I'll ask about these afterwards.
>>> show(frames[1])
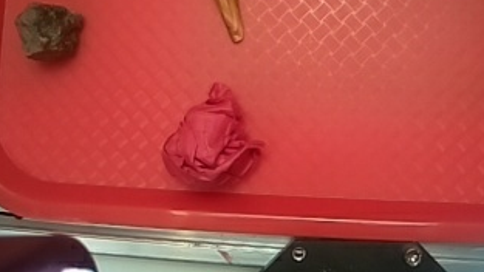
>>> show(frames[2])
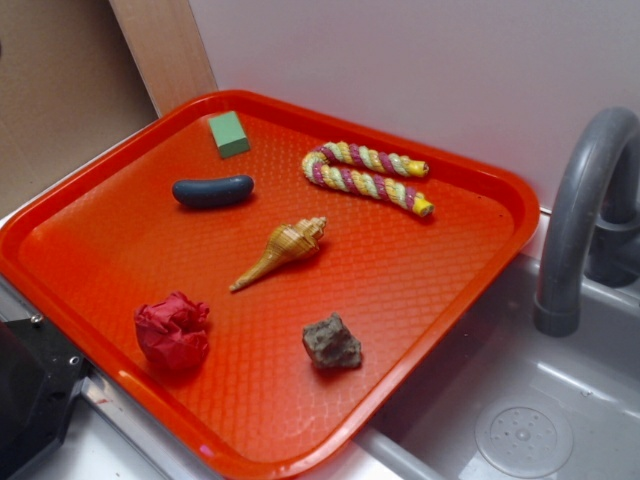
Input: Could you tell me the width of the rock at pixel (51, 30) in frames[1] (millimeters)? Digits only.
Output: 35
